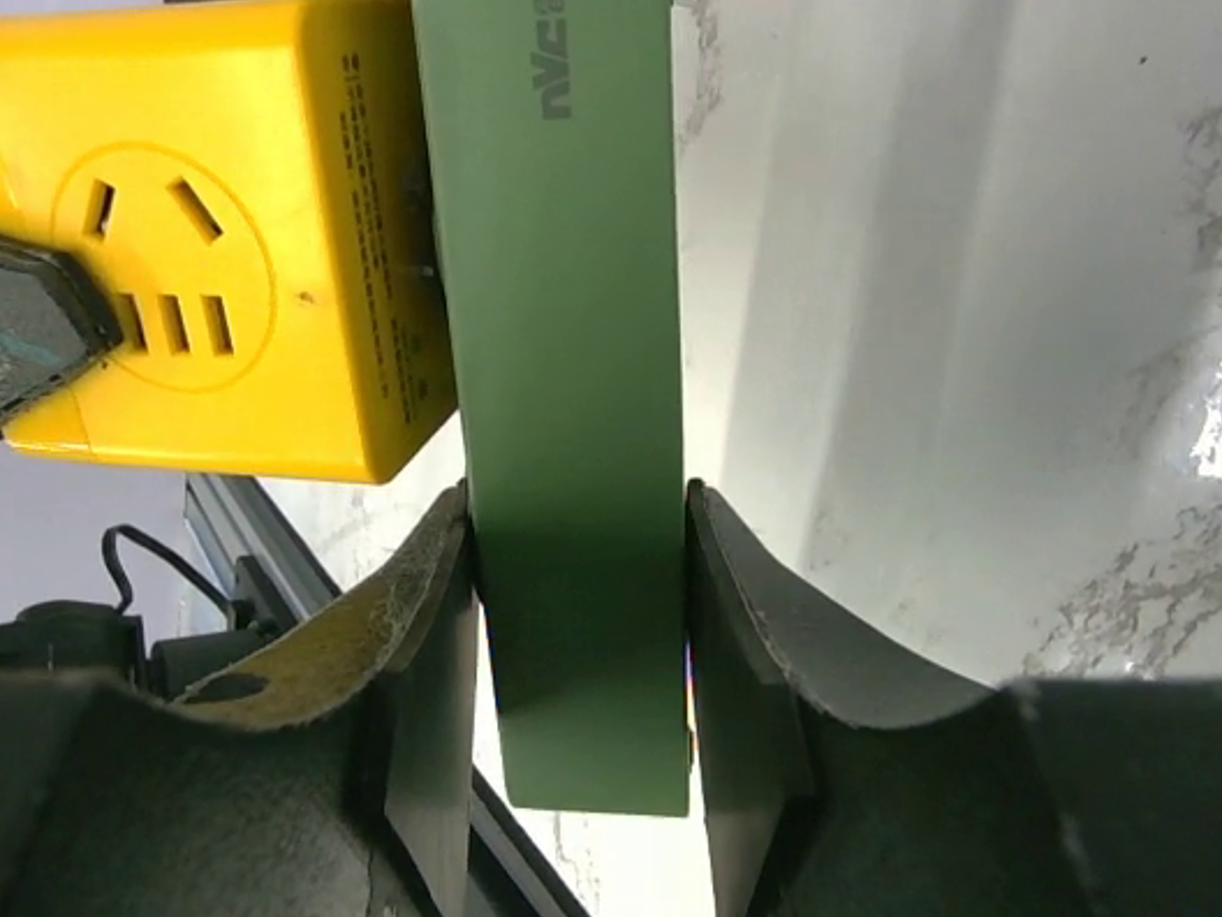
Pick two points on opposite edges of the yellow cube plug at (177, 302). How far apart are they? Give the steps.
Real size: about 5.6 cm
Opposite edges: (142, 11), (197, 468)
Size in the image = sqrt((197 - 142)^2 + (468 - 11)^2) = 460 px
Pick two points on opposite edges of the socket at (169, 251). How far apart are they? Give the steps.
Real size: about 5.6 cm
Opposite edges: (149, 11), (187, 468)
Size in the image = sqrt((187 - 149)^2 + (468 - 11)^2) = 459 px
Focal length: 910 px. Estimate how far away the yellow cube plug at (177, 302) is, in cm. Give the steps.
Depth = focal length * real size / size in the image = 910 * 5.6 / 460 = 11.1 cm
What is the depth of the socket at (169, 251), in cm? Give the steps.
Depth = focal length * real size / size in the image = 910 * 5.6 / 459 = 11.1 cm
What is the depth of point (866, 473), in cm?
17.8
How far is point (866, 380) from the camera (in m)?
0.178
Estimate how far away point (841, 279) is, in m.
0.184
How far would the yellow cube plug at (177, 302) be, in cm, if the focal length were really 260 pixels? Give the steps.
Depth = focal length * real size / size in the image = 260 * 5.6 / 460 = 3.2 cm
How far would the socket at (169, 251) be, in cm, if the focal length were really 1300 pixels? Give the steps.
Depth = focal length * real size / size in the image = 1300 * 5.6 / 459 = 15.9 cm
